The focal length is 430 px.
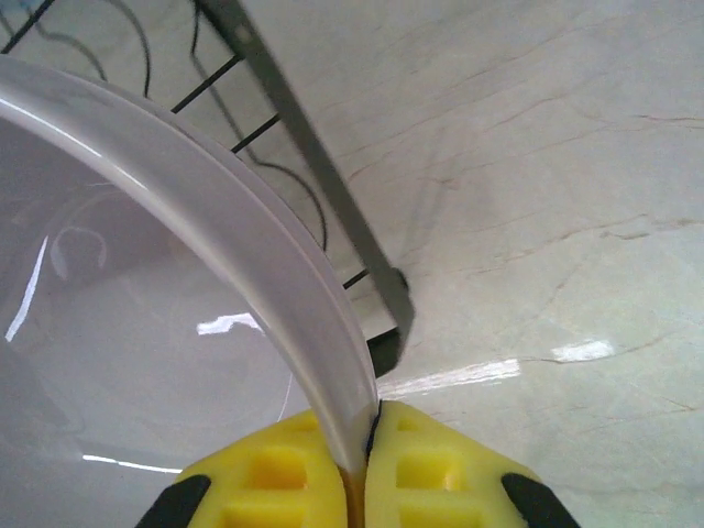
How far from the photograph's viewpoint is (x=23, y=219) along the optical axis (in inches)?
4.61

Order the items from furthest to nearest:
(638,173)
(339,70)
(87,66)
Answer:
(87,66), (339,70), (638,173)

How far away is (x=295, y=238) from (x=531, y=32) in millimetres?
187

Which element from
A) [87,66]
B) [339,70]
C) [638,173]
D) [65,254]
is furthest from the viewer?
[87,66]

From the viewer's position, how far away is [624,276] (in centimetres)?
21.4

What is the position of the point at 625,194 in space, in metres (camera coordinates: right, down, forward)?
(0.134, -0.034, 0.206)

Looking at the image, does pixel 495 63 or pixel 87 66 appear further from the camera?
pixel 87 66

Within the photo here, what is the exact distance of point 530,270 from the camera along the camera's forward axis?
22.4 cm

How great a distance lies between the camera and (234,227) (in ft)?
0.217

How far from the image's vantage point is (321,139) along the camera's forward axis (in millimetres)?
238

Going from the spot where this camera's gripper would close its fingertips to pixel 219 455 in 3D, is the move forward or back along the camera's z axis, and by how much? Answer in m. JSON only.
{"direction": "back", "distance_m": 0.024}

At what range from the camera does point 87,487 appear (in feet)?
0.469

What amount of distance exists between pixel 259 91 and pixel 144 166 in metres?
0.200

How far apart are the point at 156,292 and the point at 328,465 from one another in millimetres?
83

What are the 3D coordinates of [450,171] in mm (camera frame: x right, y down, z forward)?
(54, -49, 224)

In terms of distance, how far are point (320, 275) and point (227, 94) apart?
0.663 feet

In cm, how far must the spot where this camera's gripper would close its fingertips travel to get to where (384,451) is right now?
2.4

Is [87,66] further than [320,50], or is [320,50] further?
[87,66]

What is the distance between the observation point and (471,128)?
8.56 inches

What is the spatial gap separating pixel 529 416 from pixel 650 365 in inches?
2.61

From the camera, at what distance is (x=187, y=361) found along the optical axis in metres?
0.134

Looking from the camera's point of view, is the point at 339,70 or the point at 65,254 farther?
the point at 339,70

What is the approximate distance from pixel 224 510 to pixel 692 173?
9.35 inches

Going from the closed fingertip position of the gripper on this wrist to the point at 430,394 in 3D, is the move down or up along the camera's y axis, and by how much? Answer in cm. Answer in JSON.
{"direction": "down", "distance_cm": 4.0}

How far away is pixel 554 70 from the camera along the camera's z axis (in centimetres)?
20.3

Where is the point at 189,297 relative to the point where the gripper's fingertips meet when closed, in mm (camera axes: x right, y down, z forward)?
(-46, -26, 30)

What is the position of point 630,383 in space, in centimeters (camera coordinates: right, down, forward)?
(14.8, 6.1, 22.3)
